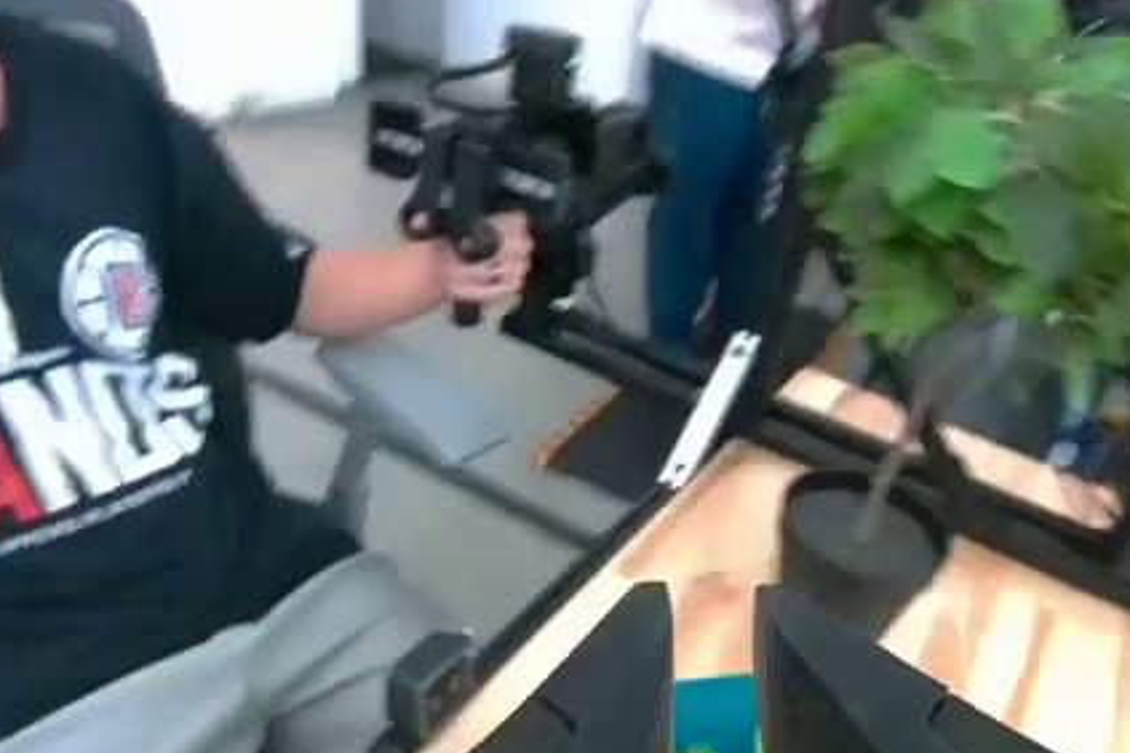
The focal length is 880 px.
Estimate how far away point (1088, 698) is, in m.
0.634
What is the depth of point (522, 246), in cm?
79.0
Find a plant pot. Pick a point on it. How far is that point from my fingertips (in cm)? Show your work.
Where the fingertips would meet: pixel (731, 620), depth ≈ 10.9 cm
Plant pot: pixel (858, 578), depth ≈ 55.5 cm
Forward = object depth - fingertip depth = 55.5 - 10.9 = 44.6 cm
Right of the fingertips ≈ 12.4 cm
Down from the fingertips ≈ 4.9 cm
Distance = √(forward² + right² + down²) = √(44.6² + 12.4² + 4.9²) = 46.6 cm
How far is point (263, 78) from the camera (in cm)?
359.5
